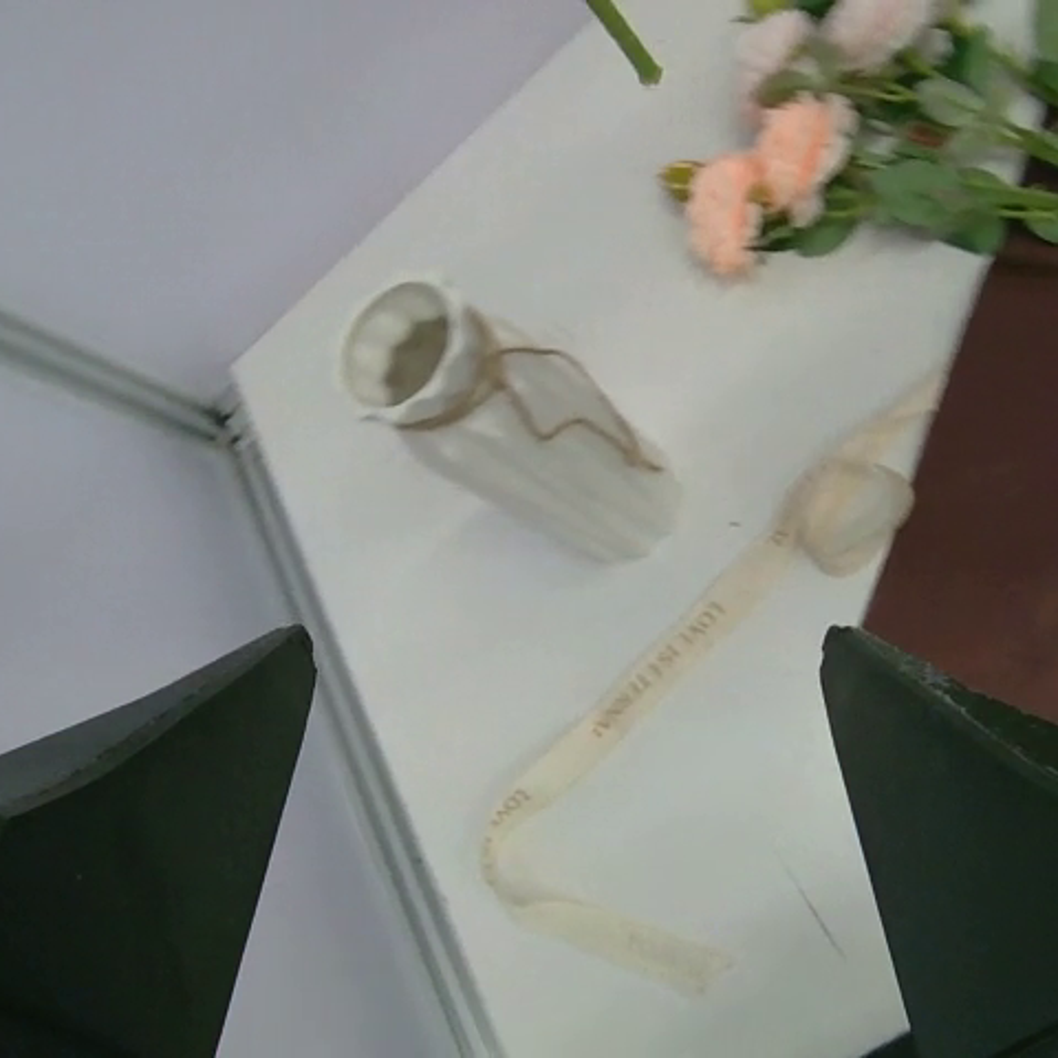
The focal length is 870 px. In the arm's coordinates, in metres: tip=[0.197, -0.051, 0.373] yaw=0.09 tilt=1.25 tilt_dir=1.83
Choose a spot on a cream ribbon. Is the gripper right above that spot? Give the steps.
Cream ribbon: pixel (845, 505)
Spot straight below the gripper: (898, 768)
Error right in the picture ≈ -0.011 m
Error up in the picture ≈ 0.147 m
Picture right, in the arm's axes = (cos(yaw), sin(yaw)) = (cos(0.09), sin(0.09)) = (0.996, 0.090)
Picture up, in the arm's axes = (-sin(yaw), cos(yaw)) = (-0.090, 0.996)
Move = error right × picture right + error up × picture up = -0.011 × (0.996, 0.090) + 0.147 × (-0.090, 0.996) = (-0.024, 0.145) m
Target = tip + move = (0.197, -0.051) + (-0.024, 0.145) = (0.173, 0.094) m
Length of the move = √((-0.024)² + 0.145²) = 0.147 m
Lined up (within 0.02 m)? 0.147 ≥ 0.02, so no
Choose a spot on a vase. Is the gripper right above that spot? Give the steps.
Vase: pixel (492, 408)
Spot straight below the gripper: (898, 768)
Error right in the picture ≈ -0.118 m
Error up in the picture ≈ 0.141 m
Picture right, in the arm's axes = (cos(yaw), sin(yaw)) = (cos(0.09), sin(0.09)) = (0.996, 0.090)
Picture up, in the arm's axes = (-sin(yaw), cos(yaw)) = (-0.090, 0.996)
Move = error right × picture right + error up × picture up = -0.118 × (0.996, 0.090) + 0.141 × (-0.090, 0.996) = (-0.130, 0.130) m
Target = tip + move = (0.197, -0.051) + (-0.130, 0.130) = (0.067, 0.079) m
Length of the move = √((-0.130)² + 0.130²) = 0.184 m
Lined up (within 0.02 m)? 0.184 ≥ 0.02, so no
